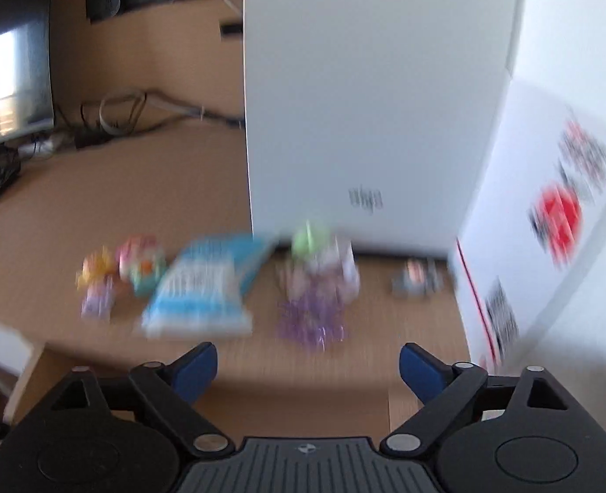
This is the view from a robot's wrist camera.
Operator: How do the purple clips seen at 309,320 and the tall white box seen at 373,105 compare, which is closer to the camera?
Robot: The tall white box is closer to the camera.
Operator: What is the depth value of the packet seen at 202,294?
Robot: 23.1 cm or so.
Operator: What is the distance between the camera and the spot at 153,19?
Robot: Around 49.5 cm.
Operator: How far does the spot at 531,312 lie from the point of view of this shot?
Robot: It's roughly 16.4 cm from the lens.
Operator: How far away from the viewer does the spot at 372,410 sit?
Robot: It's 23.9 cm away.
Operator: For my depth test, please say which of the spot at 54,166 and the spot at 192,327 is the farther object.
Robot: The spot at 54,166 is further away.
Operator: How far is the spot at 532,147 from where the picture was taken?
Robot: It's 17.5 cm away.
